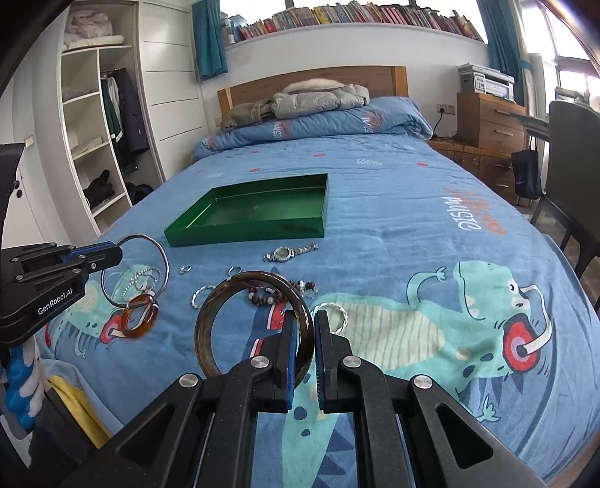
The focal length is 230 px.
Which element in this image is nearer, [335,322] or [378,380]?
[378,380]

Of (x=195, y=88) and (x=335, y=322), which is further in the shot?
(x=195, y=88)

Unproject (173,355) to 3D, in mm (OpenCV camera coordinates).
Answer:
(-149, 112, 213)

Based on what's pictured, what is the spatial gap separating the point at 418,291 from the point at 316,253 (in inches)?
5.66

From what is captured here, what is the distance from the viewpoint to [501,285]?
0.21 metres

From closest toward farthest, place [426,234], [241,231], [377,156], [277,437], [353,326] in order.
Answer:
[277,437]
[353,326]
[426,234]
[241,231]
[377,156]

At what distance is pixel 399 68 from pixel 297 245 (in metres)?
1.79

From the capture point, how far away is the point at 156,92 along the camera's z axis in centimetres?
111.5

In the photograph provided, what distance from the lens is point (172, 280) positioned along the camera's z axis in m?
0.32

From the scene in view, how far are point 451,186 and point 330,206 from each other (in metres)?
0.32

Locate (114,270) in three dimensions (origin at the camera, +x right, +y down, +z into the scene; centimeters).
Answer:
(-41.6, 3.0, 37.6)

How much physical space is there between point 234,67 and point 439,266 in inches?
85.02

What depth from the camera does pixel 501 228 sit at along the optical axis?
0.988 ft

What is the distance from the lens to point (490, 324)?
178mm

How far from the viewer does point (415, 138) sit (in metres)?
1.12

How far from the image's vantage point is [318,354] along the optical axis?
0.289 ft

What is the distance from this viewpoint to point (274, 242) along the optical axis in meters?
0.35
